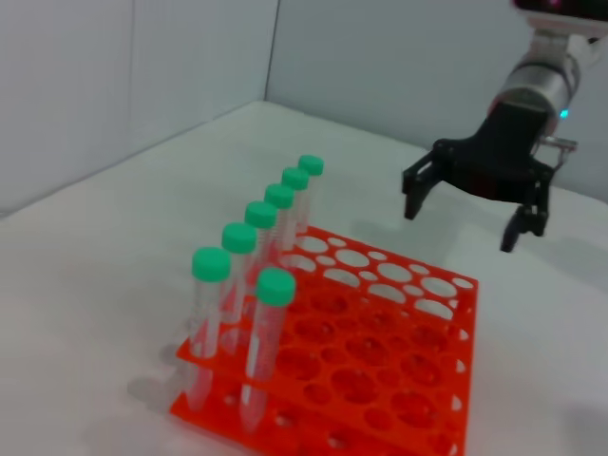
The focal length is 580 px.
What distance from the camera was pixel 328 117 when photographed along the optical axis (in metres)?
0.971

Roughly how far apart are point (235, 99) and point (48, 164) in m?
0.393

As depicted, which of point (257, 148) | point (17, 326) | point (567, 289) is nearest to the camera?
point (17, 326)

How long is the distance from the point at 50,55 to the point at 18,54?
37 millimetres

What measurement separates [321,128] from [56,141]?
455 mm

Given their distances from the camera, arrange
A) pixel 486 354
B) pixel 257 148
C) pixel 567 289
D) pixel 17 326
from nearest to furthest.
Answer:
1. pixel 17 326
2. pixel 486 354
3. pixel 567 289
4. pixel 257 148

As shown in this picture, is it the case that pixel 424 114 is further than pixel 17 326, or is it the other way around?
pixel 424 114

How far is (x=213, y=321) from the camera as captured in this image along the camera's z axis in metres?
0.331

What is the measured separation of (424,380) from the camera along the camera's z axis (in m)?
0.383

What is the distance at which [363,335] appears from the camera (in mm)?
390

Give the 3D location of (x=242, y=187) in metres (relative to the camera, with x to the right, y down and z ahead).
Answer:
(-0.064, -0.050, 0.672)

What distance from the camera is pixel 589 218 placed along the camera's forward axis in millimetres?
817

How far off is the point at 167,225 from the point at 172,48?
24.5 centimetres

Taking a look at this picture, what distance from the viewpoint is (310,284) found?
17.37 inches

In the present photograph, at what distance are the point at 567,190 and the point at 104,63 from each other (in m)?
0.702

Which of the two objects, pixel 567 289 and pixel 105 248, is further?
pixel 567 289

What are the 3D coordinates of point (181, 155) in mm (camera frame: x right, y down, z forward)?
(-143, -93, 715)

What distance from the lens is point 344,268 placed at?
1.513ft

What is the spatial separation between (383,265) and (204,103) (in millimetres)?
379

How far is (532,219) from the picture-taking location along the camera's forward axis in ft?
1.436

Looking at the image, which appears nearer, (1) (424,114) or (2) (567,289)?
(2) (567,289)

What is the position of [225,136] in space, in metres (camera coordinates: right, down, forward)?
(-0.099, -0.130, 0.800)

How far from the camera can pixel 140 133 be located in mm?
683
